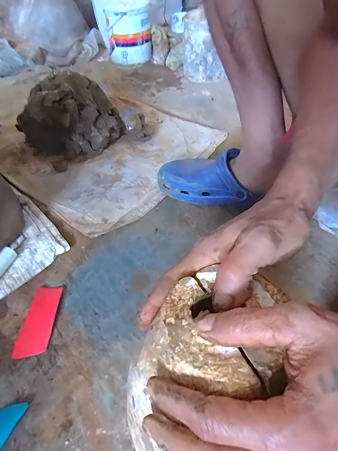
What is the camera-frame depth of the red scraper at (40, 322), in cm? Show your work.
Edge pixels: (50, 287), (26, 358)
Real span parallel to the image plane ≈ 11.3 cm
Span in pixels = √((50 − 26)² + (358 − 287)²) = 75 px
Focal length ≈ 300 px
Depth = focal length × real span / span in pixels = 300 × 11.3 / 75 = 45.2 cm
